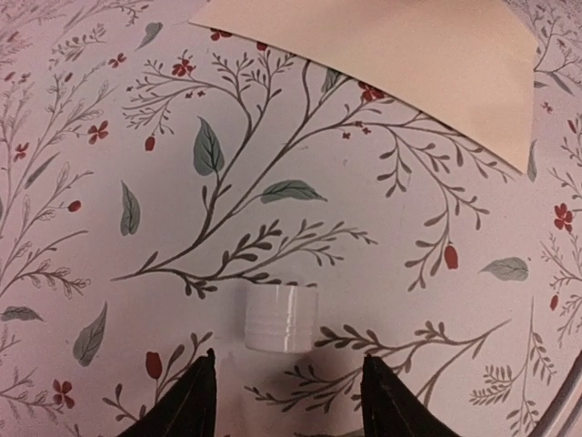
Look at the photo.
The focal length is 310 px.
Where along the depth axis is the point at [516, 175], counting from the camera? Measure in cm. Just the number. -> 13.5
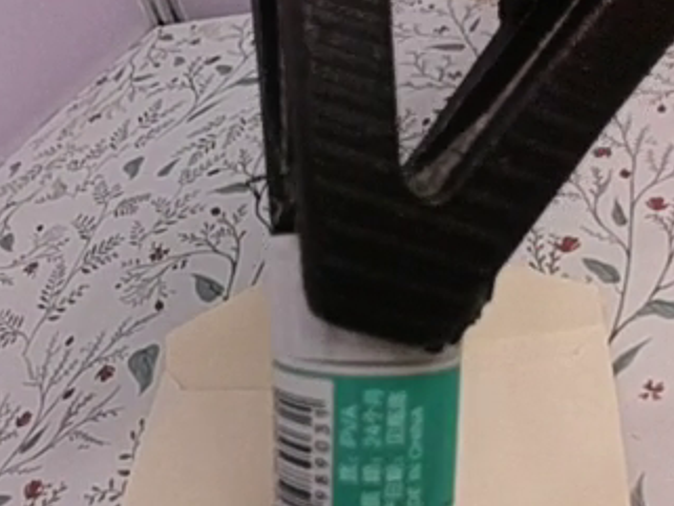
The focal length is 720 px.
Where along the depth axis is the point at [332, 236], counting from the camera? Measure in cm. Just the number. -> 6.8
